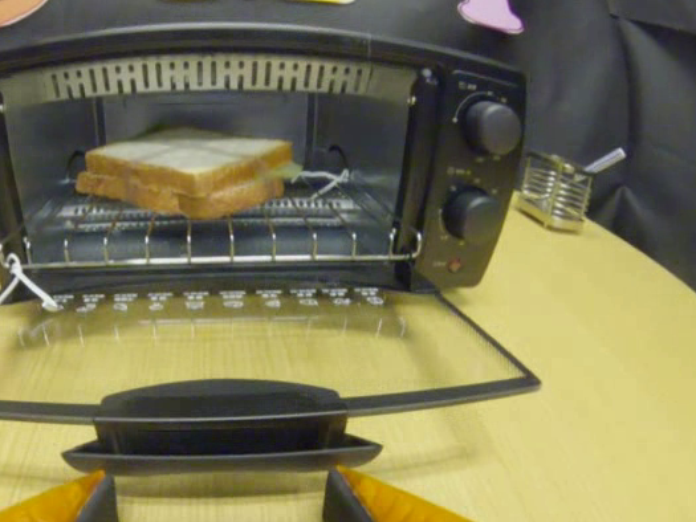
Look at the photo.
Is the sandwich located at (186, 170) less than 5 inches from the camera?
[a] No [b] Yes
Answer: a
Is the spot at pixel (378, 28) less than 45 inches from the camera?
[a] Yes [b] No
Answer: a
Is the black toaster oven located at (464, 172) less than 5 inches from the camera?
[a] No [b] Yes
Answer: a
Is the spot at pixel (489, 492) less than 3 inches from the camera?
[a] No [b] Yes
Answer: a
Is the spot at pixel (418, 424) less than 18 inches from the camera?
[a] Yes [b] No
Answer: a
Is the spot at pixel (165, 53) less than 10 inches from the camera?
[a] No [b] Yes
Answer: b
